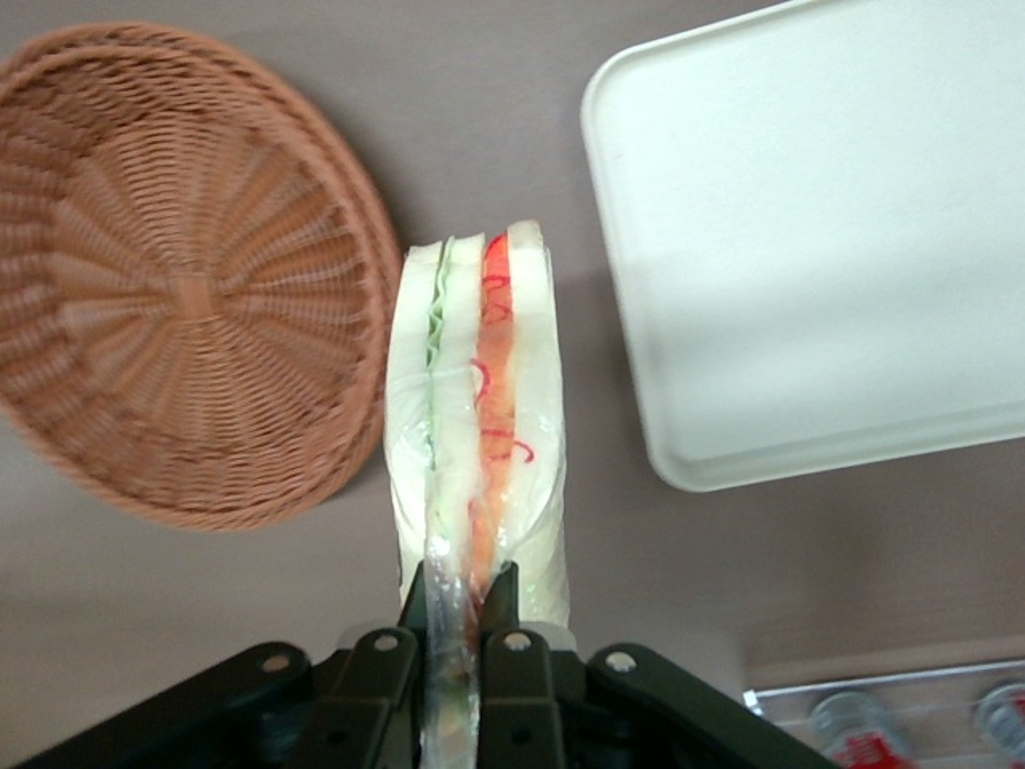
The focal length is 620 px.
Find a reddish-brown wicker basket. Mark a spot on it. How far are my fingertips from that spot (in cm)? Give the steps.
Where the fingertips would meet: pixel (470, 592), depth ≈ 16.3 cm
Reddish-brown wicker basket: pixel (200, 249), depth ≈ 38.7 cm
Ahead = object depth - fingertip depth = 38.7 - 16.3 = 22.4 cm
Right of the fingertips ≈ -18.5 cm
Down from the fingertips ≈ -14.2 cm
Distance = sqrt(ahead^2 + right^2 + down^2) = sqrt(22.4^2 + (-18.5)^2 + (-14.2)^2) = 32.3 cm
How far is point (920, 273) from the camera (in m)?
0.357
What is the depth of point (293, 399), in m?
0.411
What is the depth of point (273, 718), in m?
0.102
